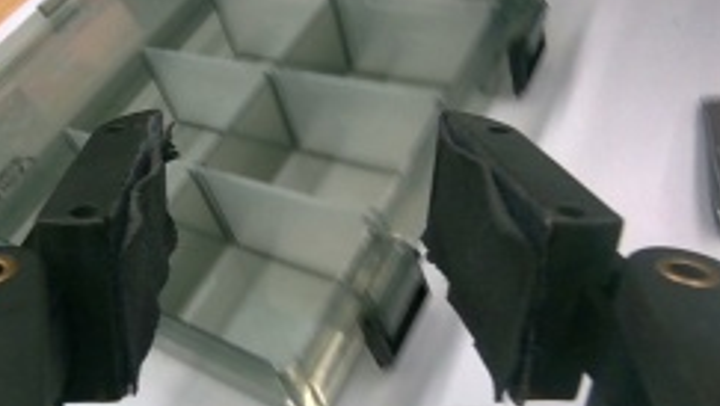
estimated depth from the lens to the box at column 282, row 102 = 234 mm
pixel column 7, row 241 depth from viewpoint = 197 mm
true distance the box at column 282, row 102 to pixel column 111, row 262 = 164 mm
